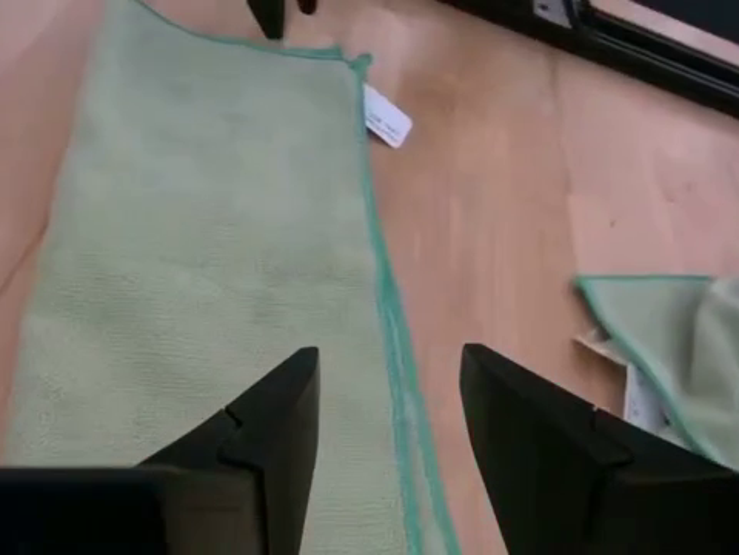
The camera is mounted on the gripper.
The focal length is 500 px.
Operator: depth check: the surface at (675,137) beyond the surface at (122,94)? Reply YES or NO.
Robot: YES.
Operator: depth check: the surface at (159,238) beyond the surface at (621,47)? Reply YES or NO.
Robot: NO.
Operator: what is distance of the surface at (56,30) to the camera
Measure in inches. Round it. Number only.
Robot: 12
